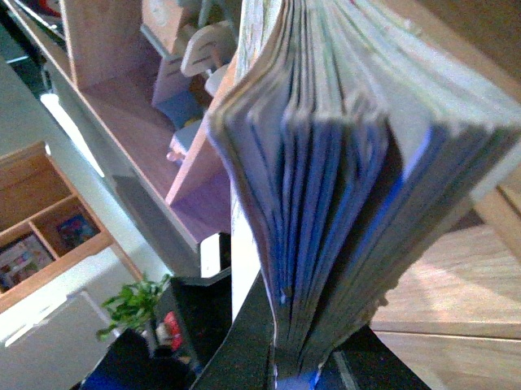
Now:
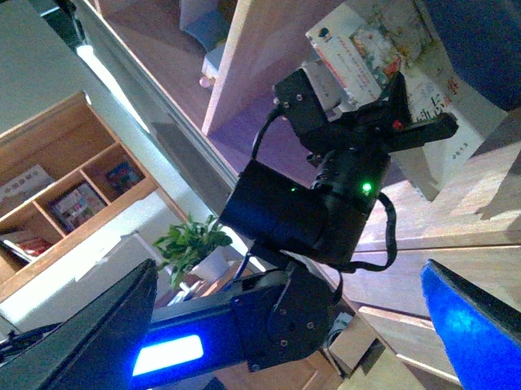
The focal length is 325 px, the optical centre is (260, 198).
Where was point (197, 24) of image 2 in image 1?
[169, 103]
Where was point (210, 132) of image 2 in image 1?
[173, 203]
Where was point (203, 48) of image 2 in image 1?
[173, 125]
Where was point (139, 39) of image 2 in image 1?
[111, 111]
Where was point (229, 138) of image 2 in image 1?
[191, 208]
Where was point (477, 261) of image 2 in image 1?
[412, 345]
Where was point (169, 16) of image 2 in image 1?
[143, 93]
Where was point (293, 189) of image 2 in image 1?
moved
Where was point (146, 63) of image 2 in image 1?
[116, 134]
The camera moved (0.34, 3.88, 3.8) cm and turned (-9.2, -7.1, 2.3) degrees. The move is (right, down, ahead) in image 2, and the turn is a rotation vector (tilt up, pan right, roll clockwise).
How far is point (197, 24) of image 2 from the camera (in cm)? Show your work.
Match in image 1: (169, 103)
Lens distortion: small
With the camera's turn undone = (169, 103) rotated by (9.2, 7.1, -2.3) degrees = (202, 50)
Parallax in y = 50 - 24 = 26 px
Pixels from centre = 50 - 198 = -148 px
Depth = (focal length * move down - pixels from centre * move ahead) / parallax = (325 * 3.88 - (-148) * 3.8) / 26 = (1261 - (-562.4)) / 26 = 1823.4 / 26 = 70.1 cm
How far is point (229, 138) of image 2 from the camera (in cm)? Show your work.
Match in image 1: (191, 208)
Lens distortion: small
With the camera's turn undone = (191, 208) rotated by (9.2, 7.1, -2.3) degrees = (231, 158)
Parallax in y = 158 - 138 = 20 px
Pixels from centre = 158 - 198 = -40 px
Depth = (focal length * move down - pixels from centre * move ahead) / parallax = (325 * 3.88 - (-40) * 3.8) / 20 = (1261 - (-152)) / 20 = 1413 / 20 = 70.7 cm
